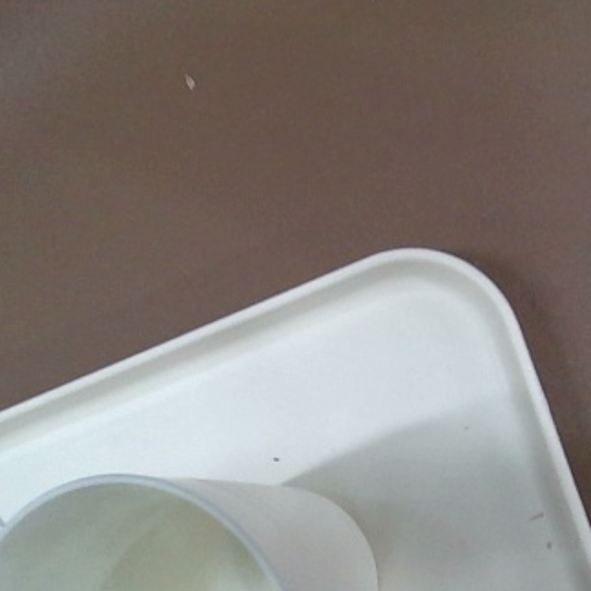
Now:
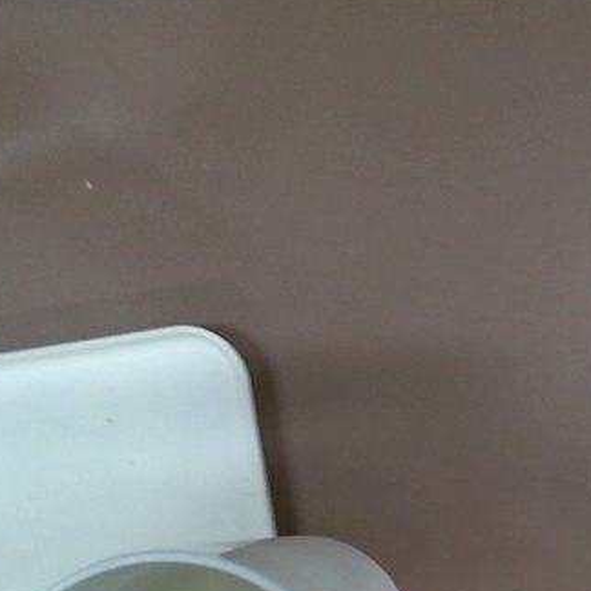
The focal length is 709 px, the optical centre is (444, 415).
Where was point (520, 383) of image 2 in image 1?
out of view
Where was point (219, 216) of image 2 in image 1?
[411, 68]
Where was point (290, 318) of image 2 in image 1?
[566, 206]
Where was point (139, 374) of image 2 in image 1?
[316, 364]
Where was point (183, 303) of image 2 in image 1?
[372, 228]
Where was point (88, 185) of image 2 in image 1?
[191, 80]
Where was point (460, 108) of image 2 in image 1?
out of view
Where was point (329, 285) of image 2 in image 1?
out of view
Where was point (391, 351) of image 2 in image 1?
out of view
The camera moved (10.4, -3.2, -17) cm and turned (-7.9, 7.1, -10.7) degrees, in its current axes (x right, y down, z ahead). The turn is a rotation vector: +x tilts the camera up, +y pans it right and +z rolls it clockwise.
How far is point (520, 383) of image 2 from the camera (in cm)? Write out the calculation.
Same point in image 1: out of view, so can't triangulate
Estimated depth ≈ 36.3 cm
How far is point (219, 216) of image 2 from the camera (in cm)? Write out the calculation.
Same point in image 1: (411, 68)
Lens distortion: small
Without the rotation = (411, 68) rotated by (7.9, -7.1, 10.7) degrees = (397, -75)
Shift in y = -75 − 216 = -291 px
Pixels from centre = -75 − 415 = -490 px
Depth = (focal length × move down − pixels from centre × move ahead) ÷ shift = (709 × (-3.2) − (-490) × (-17)) ÷ (-291) = (-2268.8 − 8330) ÷ (-291) = -10598.8 ÷ (-291) = 36.4 cm
